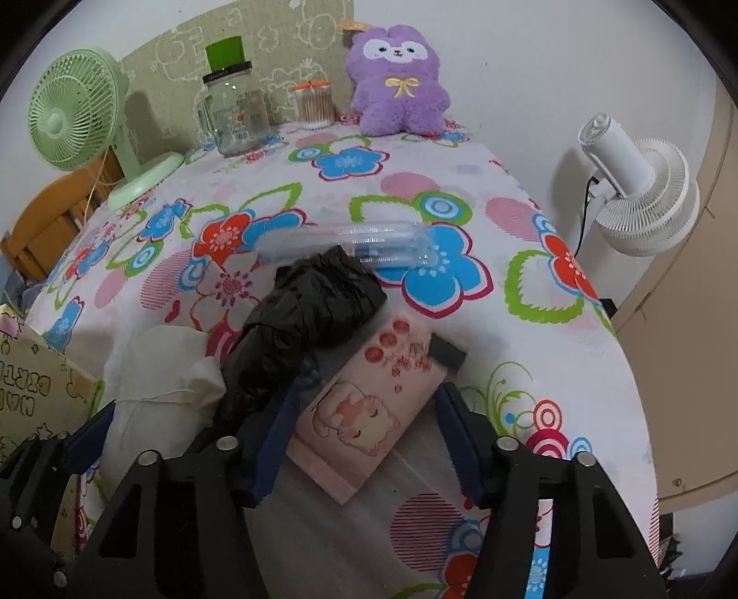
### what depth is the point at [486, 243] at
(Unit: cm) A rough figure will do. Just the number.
19

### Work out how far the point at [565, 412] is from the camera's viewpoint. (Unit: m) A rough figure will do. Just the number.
0.11

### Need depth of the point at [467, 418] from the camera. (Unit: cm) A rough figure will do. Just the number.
9

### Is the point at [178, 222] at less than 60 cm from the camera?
Yes

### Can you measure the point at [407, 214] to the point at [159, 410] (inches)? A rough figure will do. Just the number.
8

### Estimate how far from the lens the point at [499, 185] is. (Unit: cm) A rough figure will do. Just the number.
24

